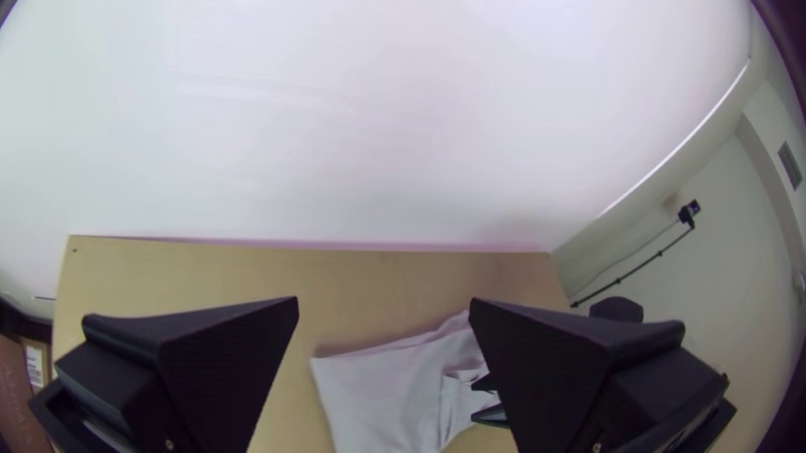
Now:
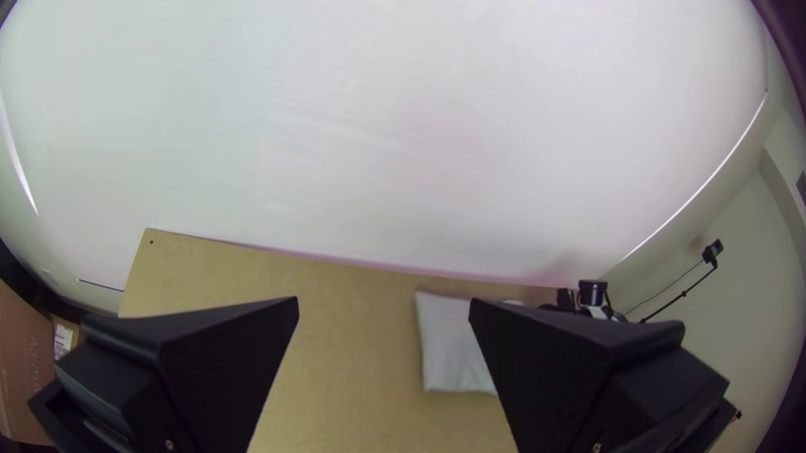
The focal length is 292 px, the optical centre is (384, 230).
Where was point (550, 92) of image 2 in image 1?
[509, 28]
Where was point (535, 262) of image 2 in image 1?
[500, 227]
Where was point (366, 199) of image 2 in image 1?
[288, 172]
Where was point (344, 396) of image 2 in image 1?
[292, 401]
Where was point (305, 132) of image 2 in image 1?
[200, 103]
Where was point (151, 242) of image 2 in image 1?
[74, 250]
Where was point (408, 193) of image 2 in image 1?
[338, 160]
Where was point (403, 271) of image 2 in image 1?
[348, 249]
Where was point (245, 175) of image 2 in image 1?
[149, 163]
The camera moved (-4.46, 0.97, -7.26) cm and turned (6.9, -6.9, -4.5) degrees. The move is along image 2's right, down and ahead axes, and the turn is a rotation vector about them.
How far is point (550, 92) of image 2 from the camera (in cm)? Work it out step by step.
Match in image 1: (509, 28)
Lens distortion: too large to triangulate
Depth by eye ≈ 30.6 cm
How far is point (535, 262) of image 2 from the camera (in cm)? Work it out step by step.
Match in image 1: (500, 227)
Lens distortion: too large to triangulate
Depth by eye ≈ 68.4 cm
